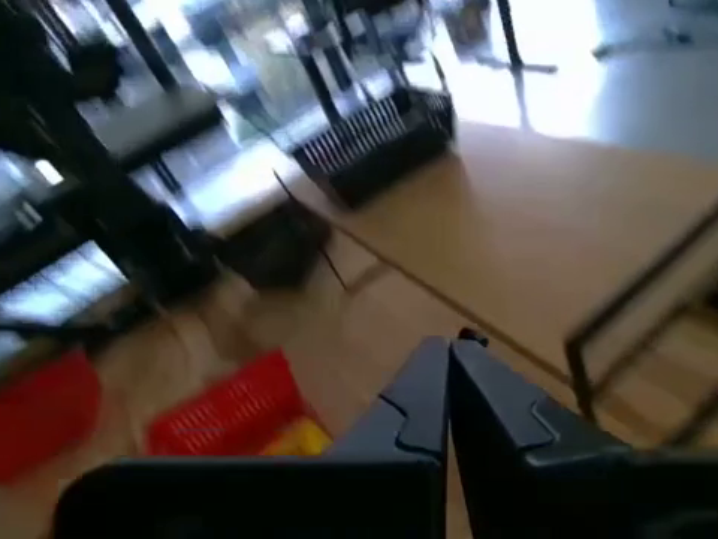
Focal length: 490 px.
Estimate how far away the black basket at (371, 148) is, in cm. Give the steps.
Actual size ≈ 16.4 cm
Opposite edges: (317, 183), (451, 99)
Apparent size = √((451 − 317)² + (183 − 99)²) = 158 px
Depth = focal length × actual size / apparent size = 490 × 16.4 / 158 = 50.9 cm
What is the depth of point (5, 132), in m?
0.400
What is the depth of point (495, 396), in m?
0.074
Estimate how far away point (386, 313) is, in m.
0.566
